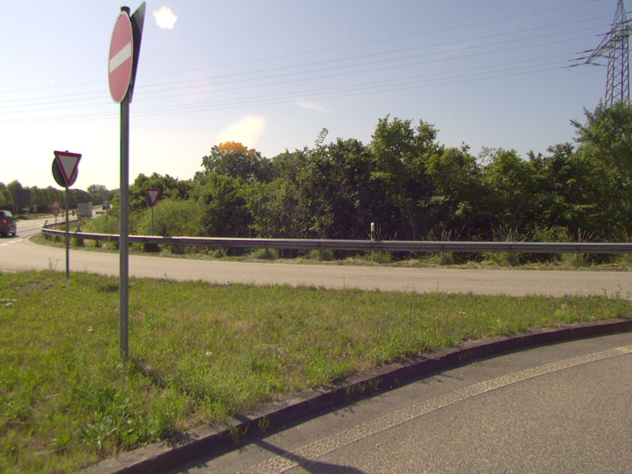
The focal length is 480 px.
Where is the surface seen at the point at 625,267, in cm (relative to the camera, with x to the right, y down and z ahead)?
(892, 85, 1489)

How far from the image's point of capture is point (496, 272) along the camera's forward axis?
13.8 m

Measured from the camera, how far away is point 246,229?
2741 cm

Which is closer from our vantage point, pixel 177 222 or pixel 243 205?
pixel 243 205

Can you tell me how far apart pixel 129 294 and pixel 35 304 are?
147 cm

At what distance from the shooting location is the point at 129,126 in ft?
13.4

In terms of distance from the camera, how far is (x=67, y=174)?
397 inches

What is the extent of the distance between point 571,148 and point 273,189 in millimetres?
15412

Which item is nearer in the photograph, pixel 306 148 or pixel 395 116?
pixel 395 116

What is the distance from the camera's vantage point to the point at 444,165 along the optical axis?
22.7 m

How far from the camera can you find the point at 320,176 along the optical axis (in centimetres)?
2197

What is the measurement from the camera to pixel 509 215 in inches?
930

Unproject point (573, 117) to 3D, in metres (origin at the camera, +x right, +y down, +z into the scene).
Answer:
(14.36, -6.48, 28.20)

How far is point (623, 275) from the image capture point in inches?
527

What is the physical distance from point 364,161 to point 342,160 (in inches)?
46.4

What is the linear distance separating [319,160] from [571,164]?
12446 mm

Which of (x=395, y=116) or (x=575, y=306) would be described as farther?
(x=395, y=116)

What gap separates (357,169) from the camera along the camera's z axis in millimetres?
23043

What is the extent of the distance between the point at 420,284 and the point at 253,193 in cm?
1532

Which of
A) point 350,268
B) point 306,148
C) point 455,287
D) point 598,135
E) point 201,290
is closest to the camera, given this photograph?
point 201,290

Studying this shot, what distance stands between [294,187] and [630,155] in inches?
740

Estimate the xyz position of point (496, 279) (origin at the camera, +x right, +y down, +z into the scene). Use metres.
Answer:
(4.31, 0.98, 12.12)

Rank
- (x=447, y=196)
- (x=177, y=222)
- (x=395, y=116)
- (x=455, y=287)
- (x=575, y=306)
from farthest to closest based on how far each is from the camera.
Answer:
1. (x=177, y=222)
2. (x=447, y=196)
3. (x=395, y=116)
4. (x=455, y=287)
5. (x=575, y=306)
